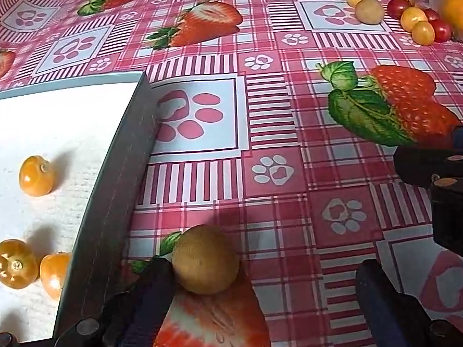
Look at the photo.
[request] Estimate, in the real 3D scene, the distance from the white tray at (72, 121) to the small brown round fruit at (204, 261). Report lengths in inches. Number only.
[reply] 5.3
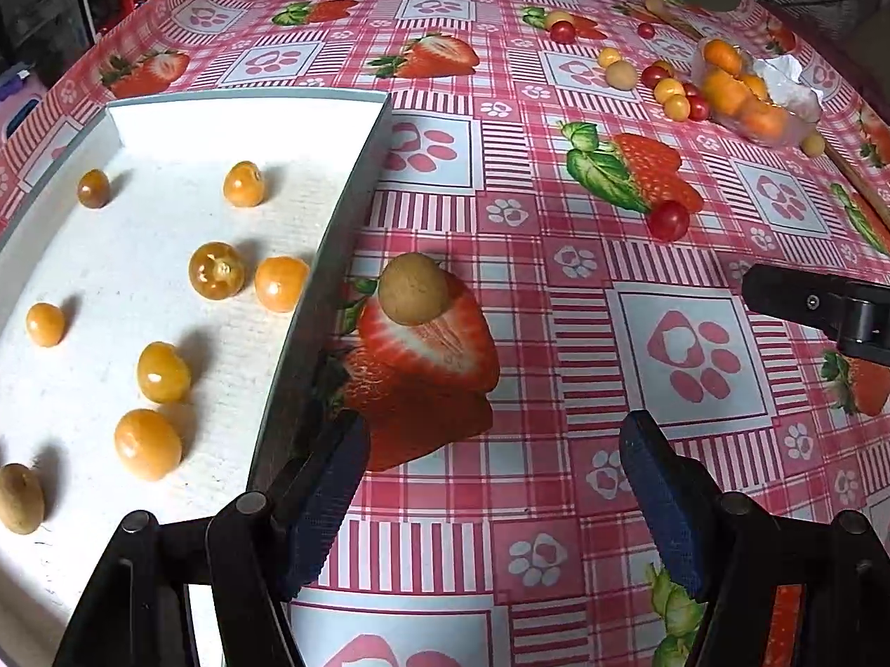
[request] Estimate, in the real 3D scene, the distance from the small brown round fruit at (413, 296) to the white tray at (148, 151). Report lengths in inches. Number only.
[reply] 8.7
